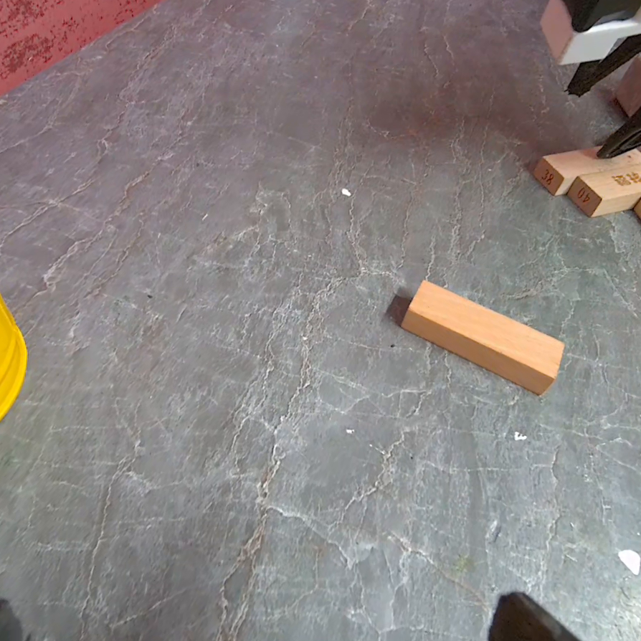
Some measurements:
Operator: Hey, how wide's the block seen at (451, 321)? Round it.
Robot: 3 cm.
Operator: How far back from the lens is the block seen at (451, 321)?
1) 25 cm 2) 14 cm
Robot: 1
